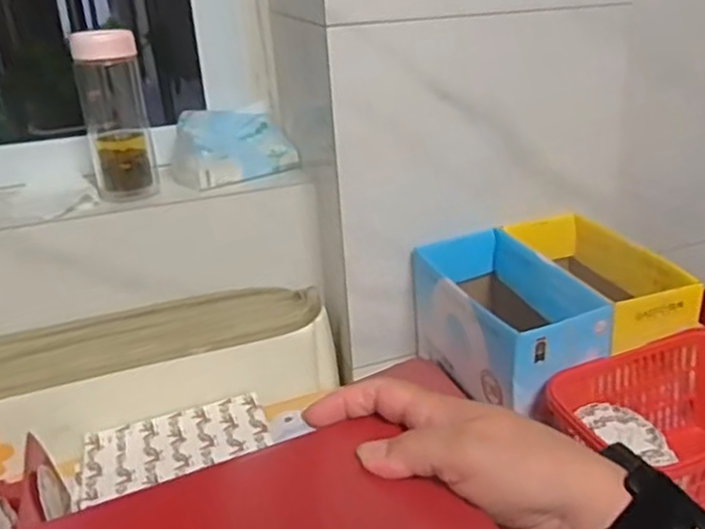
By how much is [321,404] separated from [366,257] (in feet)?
1.438

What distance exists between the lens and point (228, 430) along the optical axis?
75.3cm

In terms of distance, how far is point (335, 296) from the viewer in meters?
0.883

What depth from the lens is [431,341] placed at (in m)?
0.823

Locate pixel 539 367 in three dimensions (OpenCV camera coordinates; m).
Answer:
(0.172, 0.094, 0.639)

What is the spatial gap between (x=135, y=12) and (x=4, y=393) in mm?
694

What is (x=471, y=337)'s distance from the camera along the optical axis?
0.707 metres

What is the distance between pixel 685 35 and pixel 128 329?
92.2 centimetres

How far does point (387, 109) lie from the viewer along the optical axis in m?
0.758

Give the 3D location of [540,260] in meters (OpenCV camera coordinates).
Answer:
(0.210, -0.004, 0.771)

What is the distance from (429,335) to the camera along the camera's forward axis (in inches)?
32.42

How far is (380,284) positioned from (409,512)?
519mm

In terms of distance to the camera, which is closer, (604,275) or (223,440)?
(223,440)

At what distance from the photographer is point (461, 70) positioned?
0.769 meters

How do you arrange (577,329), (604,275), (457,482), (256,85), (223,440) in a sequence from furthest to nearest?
(256,85), (604,275), (223,440), (577,329), (457,482)

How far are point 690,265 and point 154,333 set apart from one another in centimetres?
90.5

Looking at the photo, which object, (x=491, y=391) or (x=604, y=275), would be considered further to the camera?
(x=604, y=275)

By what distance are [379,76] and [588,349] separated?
351mm

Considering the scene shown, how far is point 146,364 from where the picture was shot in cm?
74.3

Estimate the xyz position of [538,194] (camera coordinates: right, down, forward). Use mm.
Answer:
(232, -87, 856)

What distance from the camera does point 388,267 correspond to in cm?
83.0

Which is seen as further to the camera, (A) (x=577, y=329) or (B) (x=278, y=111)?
(B) (x=278, y=111)

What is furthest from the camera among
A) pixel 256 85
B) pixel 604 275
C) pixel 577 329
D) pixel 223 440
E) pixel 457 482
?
pixel 256 85
